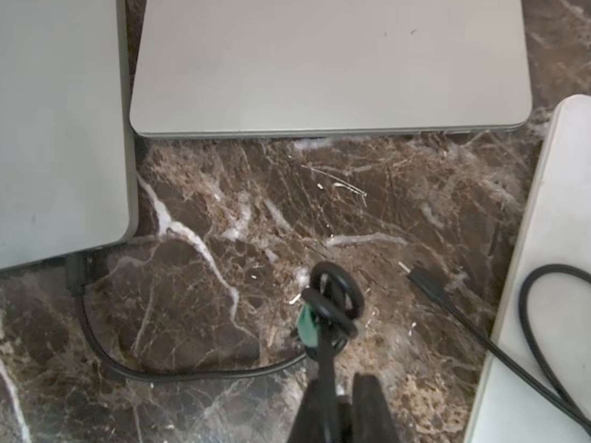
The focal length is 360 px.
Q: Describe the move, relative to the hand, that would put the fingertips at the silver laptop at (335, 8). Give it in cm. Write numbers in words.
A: left by one centimetre, up by eight centimetres and forward by sixteen centimetres
